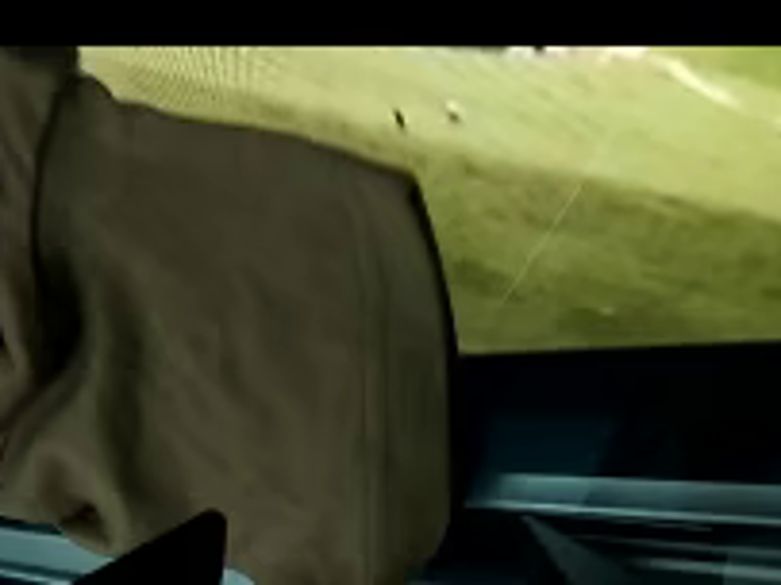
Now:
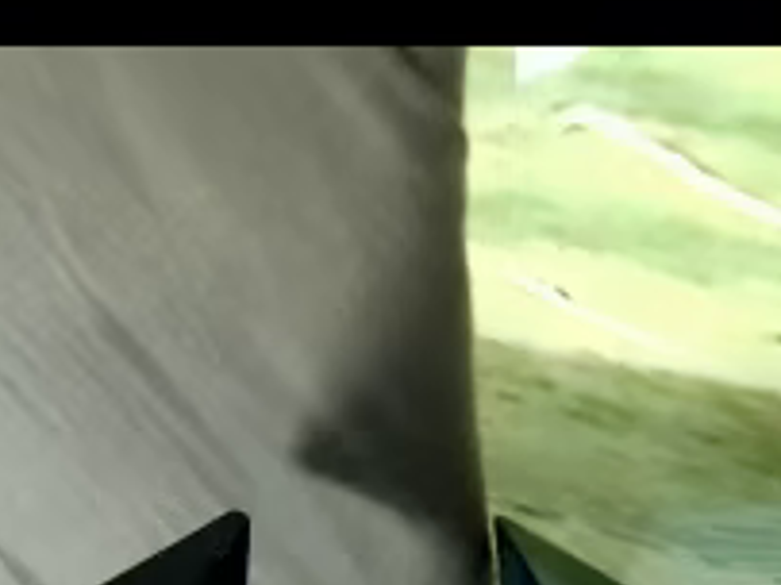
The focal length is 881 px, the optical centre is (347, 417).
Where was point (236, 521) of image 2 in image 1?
on the gripper
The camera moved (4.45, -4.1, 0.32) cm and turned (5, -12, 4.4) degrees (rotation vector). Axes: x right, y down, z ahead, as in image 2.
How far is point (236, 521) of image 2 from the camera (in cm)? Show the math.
In image 1: it moves with the camera, so can't triangulate
Estimated depth ≈ 18.7 cm
